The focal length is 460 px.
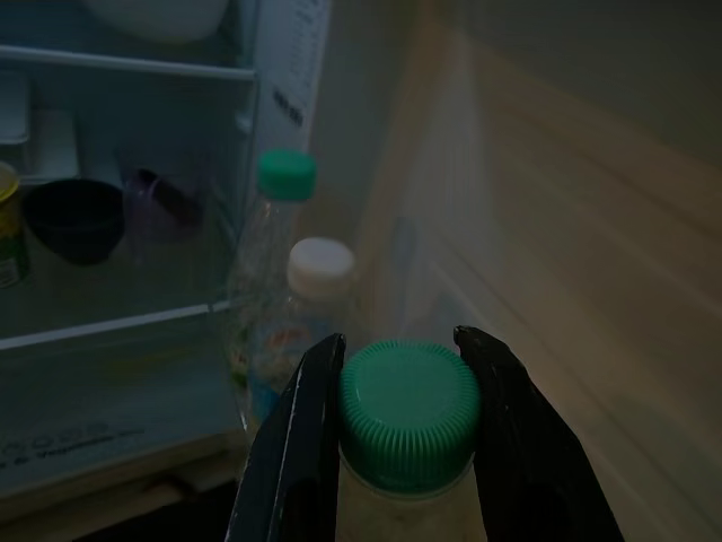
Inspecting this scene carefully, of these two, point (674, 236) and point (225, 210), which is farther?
point (225, 210)

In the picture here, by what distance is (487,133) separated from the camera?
0.224m

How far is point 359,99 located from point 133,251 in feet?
1.096

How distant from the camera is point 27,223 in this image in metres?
0.429

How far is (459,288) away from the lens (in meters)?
0.253

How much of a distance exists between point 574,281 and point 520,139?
0.068 metres

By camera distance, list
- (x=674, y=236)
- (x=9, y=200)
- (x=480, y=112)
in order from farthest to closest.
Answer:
(x=9, y=200)
(x=480, y=112)
(x=674, y=236)

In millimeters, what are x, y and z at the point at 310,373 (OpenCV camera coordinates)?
(-10, 21, 86)

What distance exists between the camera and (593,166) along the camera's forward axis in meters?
0.178

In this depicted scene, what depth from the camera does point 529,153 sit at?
0.204 m

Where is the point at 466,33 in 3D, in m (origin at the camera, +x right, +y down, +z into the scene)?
(0.053, -0.115, 0.227)

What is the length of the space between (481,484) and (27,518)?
637 mm

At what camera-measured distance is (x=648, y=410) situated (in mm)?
167

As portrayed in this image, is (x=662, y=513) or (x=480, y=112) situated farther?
(x=480, y=112)

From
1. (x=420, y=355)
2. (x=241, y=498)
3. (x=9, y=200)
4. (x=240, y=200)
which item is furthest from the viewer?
(x=240, y=200)

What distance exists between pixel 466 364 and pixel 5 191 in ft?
1.474

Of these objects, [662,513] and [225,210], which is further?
[225,210]

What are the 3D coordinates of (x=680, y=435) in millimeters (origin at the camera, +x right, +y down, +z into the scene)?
(111, 60, 157)

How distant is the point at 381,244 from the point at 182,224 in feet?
0.991

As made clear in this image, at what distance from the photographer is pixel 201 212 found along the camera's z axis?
546mm

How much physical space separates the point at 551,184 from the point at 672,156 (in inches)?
1.92

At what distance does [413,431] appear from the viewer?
0.254 ft

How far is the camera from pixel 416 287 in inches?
11.26
